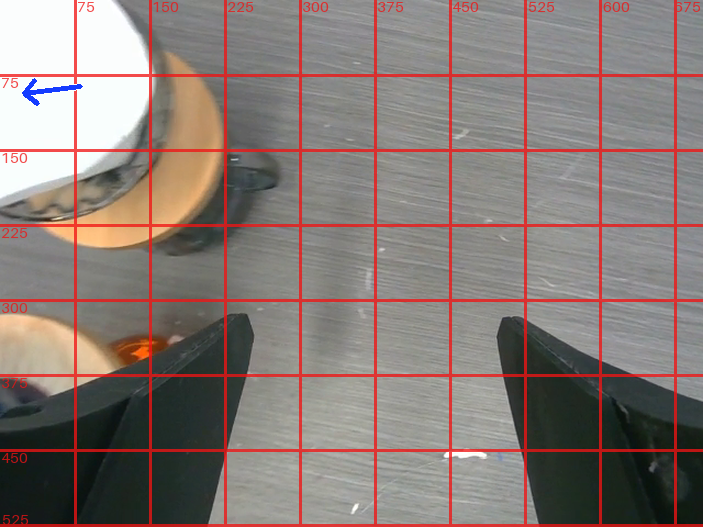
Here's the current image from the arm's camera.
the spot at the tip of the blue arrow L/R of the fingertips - left
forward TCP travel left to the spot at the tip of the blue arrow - 9.2 cm
